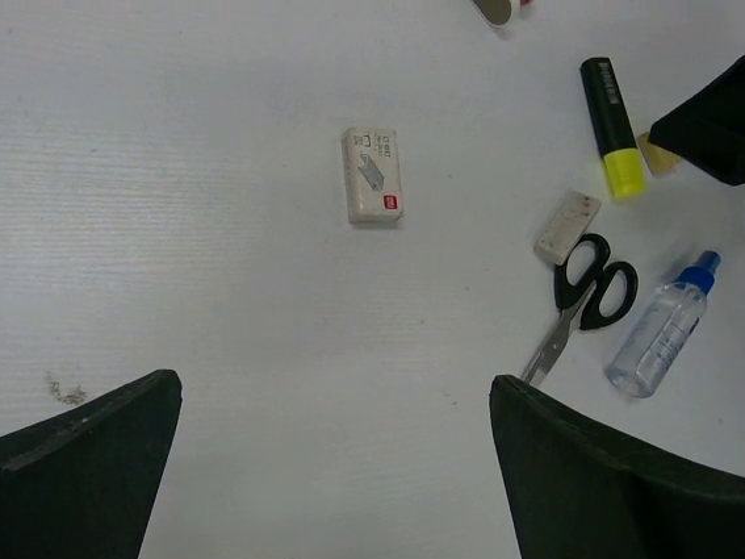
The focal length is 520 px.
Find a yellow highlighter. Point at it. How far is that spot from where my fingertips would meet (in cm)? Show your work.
Where the fingertips would meet: pixel (331, 382), depth ≈ 14.9 cm
Yellow highlighter: pixel (609, 115), depth ≈ 36.6 cm
Ahead = object depth - fingertip depth = 36.6 - 14.9 = 21.7 cm
Right of the fingertips ≈ 19.1 cm
Down from the fingertips ≈ -16.7 cm
Straight-line distance = √(ahead² + right² + down²) = √(21.7² + 19.1² + (-16.7)²) = 33.4 cm
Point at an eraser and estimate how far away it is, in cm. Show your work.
Position in the image: (576, 213)
Edge pixels: (553, 218), (579, 236)
Size in the image = √((579 - 553)² + (236 - 218)²) = 32 px
True size ≈ 2.1 cm
Distance from the camera = focal length × true size / size in the image = 520 × 2.1 / 32 = 34.1 cm
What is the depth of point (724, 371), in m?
0.390
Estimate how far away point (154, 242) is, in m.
0.274
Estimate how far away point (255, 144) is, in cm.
29.7
